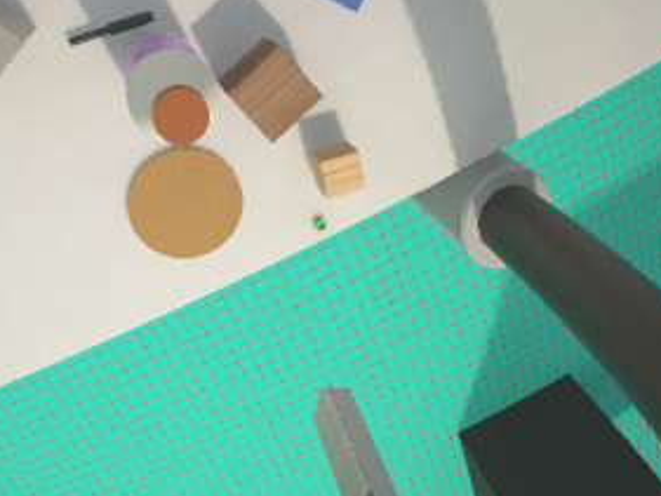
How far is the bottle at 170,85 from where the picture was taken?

39 centimeters

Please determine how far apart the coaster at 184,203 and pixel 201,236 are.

3 centimeters

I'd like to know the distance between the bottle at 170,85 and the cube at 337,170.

19 centimeters

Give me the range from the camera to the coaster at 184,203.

56 centimeters

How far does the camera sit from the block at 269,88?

50 centimeters

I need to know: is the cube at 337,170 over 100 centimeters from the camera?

no

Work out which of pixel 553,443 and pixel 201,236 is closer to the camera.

pixel 201,236

